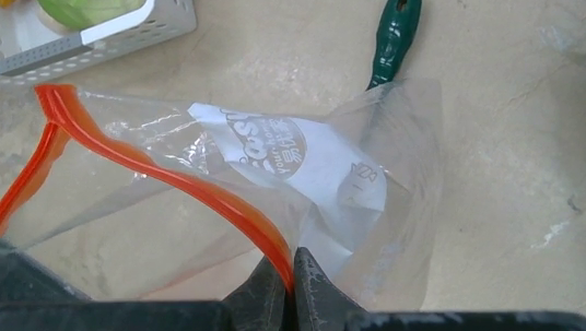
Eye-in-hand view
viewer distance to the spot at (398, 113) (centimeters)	35.1
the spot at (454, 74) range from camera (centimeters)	34.4
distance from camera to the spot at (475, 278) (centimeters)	34.4
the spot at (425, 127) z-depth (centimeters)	34.9
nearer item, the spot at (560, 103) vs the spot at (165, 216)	spot at (560, 103)
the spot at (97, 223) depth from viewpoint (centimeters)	43.8
